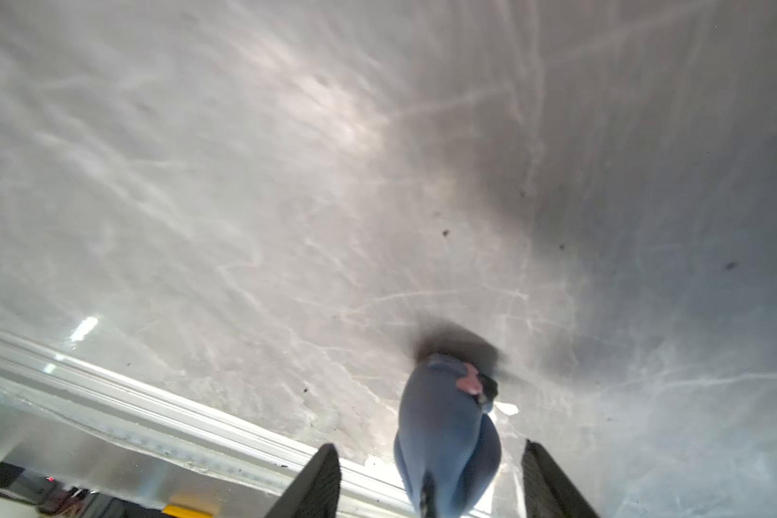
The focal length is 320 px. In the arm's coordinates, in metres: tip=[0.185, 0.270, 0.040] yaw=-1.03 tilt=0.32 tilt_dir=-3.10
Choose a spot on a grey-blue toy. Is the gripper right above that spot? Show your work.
Grey-blue toy: pixel (441, 436)
Where the gripper would land: (434, 462)
Offset right in the image ≈ 0.002 m
Offset up in the image ≈ 0.013 m
Image right, in the arm's axes = (cos(yaw), sin(yaw)) = (cos(-1.03), sin(-1.03)) = (0.515, -0.857)
Image up, in the arm's axes = (-sin(yaw), cos(yaw)) = (0.857, 0.515)
Move = offset right × image right + offset up × image up = 0.002 × (0.515, -0.857) + 0.013 × (0.857, 0.515) = (0.012, 0.005) m
Target = tip + move = (0.185, 0.270) + (0.012, 0.005) = (0.197, 0.275) m
Length of the move = √(0.012² + 0.005²) = 0.013 m
Lined up (within 0.02 m)? 0.013 < 0.02, so yes
